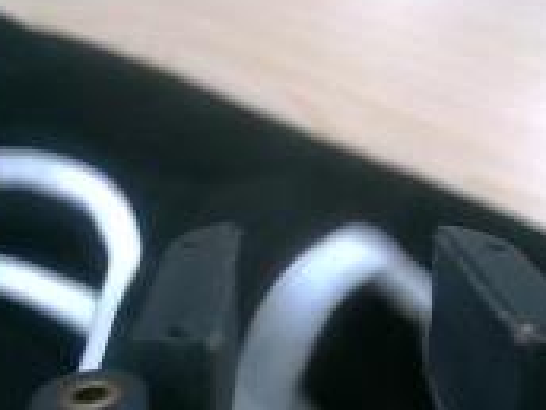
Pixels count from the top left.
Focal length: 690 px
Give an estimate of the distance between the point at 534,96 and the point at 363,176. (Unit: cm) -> ~9.4 centimetres
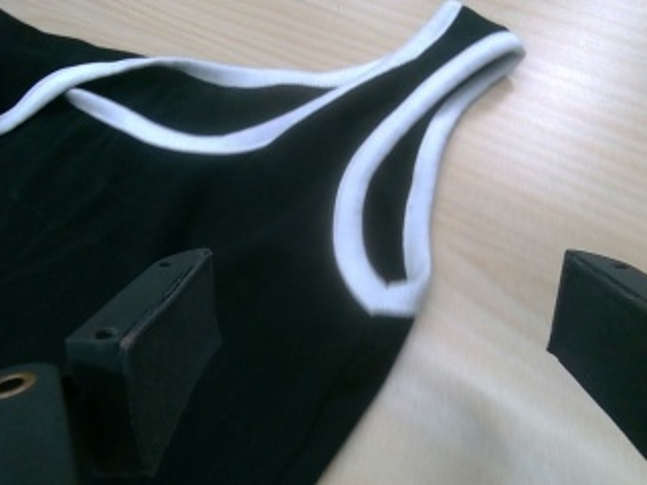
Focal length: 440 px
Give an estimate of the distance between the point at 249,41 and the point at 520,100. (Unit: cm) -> ~15.2 centimetres
